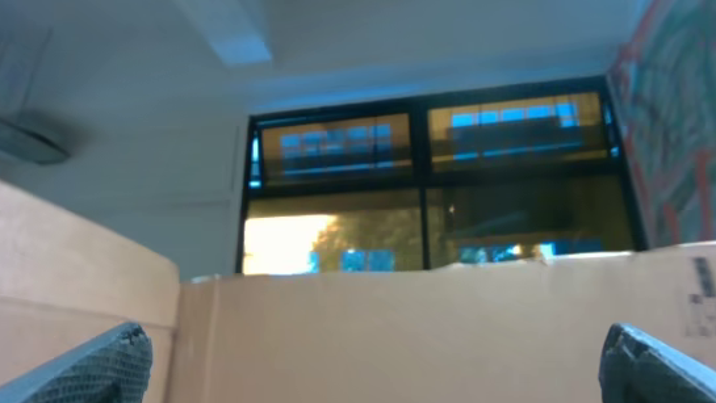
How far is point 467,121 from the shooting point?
8.138 ft

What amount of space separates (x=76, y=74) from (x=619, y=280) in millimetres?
2838

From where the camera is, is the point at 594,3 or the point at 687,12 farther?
the point at 594,3

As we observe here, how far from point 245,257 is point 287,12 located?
136.9 cm

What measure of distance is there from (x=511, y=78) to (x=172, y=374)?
2234mm

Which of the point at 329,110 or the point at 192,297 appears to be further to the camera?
the point at 329,110

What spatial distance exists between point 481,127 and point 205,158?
1.679 metres

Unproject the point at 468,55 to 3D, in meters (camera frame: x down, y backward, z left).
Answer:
(-0.774, -2.236, -0.586)

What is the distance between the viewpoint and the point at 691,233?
1.642 meters

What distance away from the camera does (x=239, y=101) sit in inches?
103.32

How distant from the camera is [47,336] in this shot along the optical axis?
563mm

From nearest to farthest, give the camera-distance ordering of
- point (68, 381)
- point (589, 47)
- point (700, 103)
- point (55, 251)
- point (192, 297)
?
point (68, 381)
point (55, 251)
point (192, 297)
point (700, 103)
point (589, 47)

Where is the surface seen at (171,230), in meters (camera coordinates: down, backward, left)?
(0.170, -2.550, 1.101)

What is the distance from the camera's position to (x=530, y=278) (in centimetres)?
68.3

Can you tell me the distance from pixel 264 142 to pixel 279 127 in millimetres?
129

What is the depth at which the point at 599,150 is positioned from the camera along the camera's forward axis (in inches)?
89.33

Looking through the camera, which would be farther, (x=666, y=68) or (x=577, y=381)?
(x=666, y=68)

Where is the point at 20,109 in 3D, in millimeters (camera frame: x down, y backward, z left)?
(-591, -2765, 2164)

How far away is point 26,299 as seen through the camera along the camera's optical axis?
0.537 meters

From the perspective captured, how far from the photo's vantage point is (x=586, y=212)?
2202mm

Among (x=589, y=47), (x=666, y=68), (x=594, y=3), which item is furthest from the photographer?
(x=589, y=47)

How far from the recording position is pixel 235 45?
2133 mm

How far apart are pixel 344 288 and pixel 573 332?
37.6 centimetres
